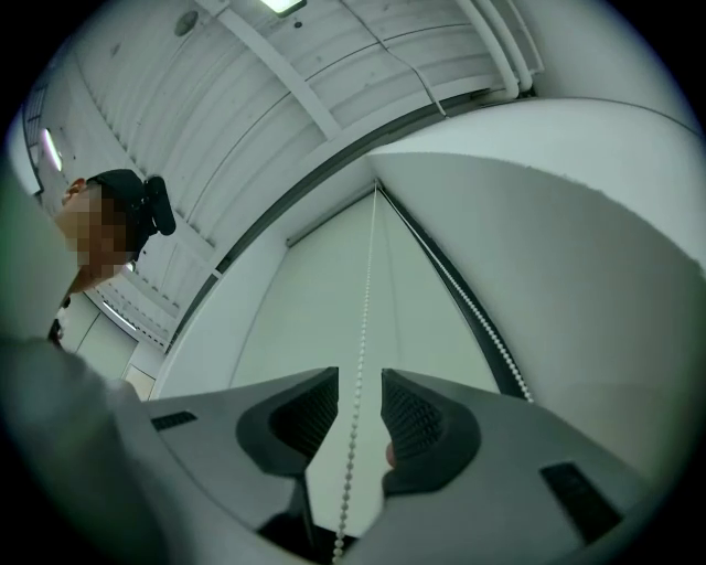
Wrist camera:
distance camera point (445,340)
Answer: Around 23 cm.
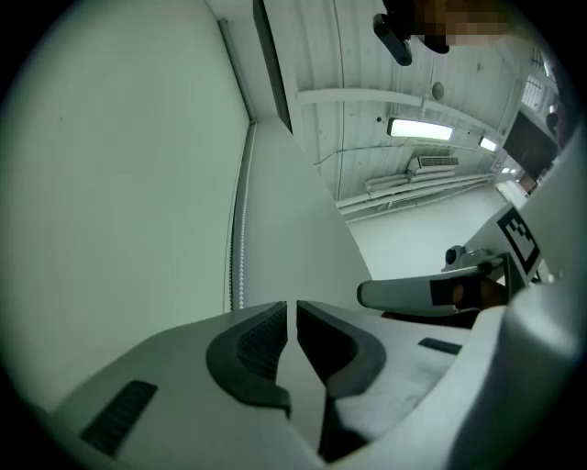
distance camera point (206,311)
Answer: Around 18 cm.
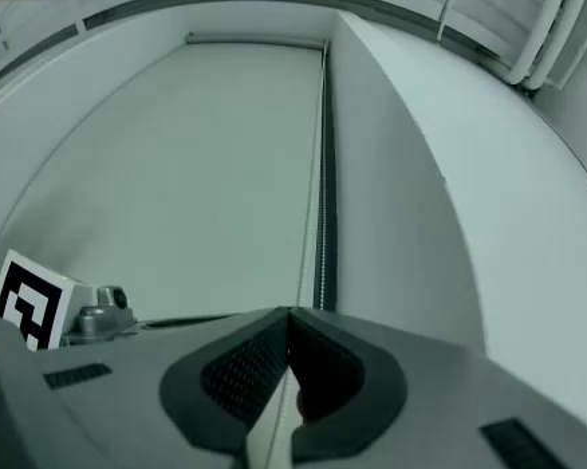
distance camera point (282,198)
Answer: Around 35 cm.
